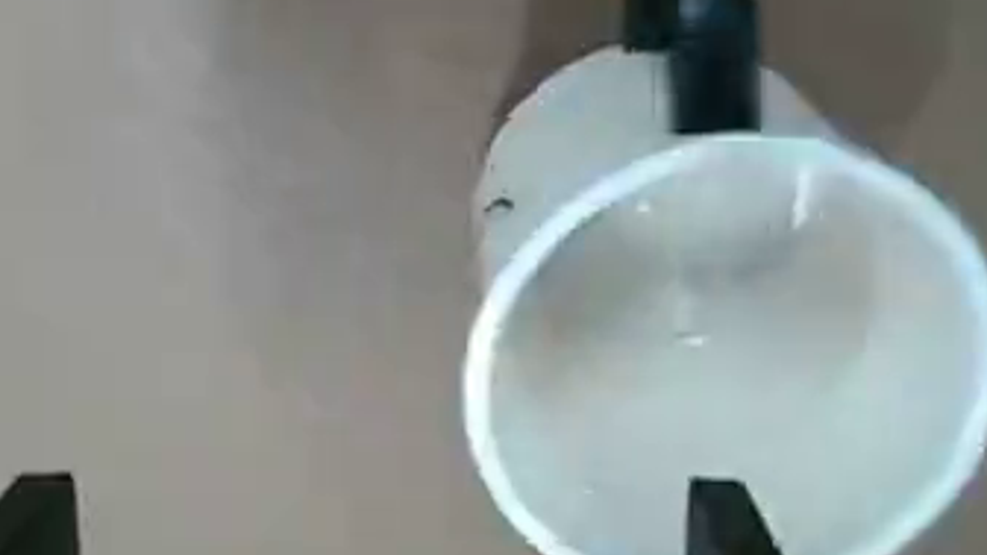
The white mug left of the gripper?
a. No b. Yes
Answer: a.
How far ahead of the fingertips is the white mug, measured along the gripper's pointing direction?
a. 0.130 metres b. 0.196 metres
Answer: a.
